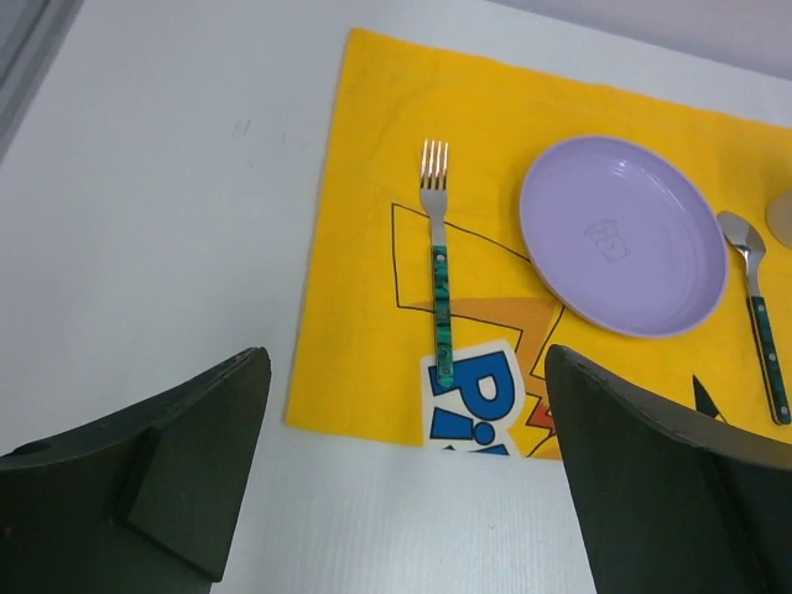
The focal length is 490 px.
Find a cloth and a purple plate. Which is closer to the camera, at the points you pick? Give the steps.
Cloth: pixel (361, 383), depth ≈ 35.1 cm
Purple plate: pixel (623, 238), depth ≈ 44.3 cm
Depths: 35.1 < 44.3
Closer: cloth
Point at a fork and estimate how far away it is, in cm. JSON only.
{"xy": [436, 151], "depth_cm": 44.0}
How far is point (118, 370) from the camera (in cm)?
32.4
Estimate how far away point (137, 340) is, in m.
0.334
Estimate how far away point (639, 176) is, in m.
0.467
